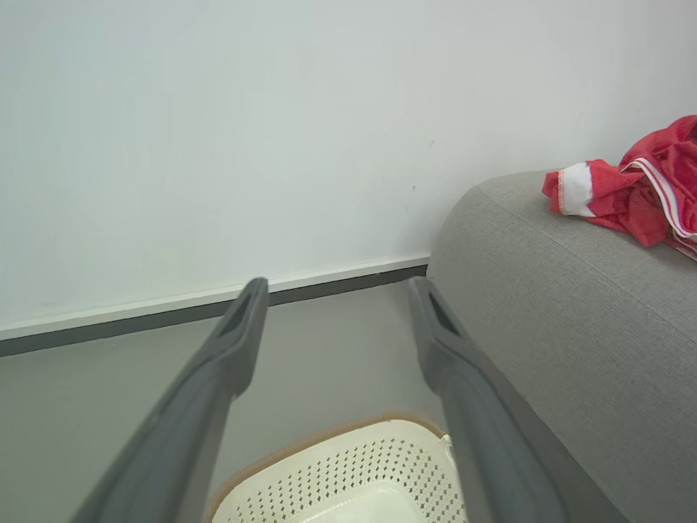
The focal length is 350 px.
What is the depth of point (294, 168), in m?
0.603
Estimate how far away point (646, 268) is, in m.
0.414
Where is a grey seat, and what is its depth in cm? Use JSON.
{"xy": [640, 343], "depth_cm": 38.3}
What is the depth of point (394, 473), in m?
0.495
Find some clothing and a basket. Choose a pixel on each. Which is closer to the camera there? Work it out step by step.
Clothing: pixel (688, 195), depth: about 39.5 cm
Basket: pixel (375, 474), depth: about 49.5 cm
Comparison: 39.5 < 49.5
Answer: clothing
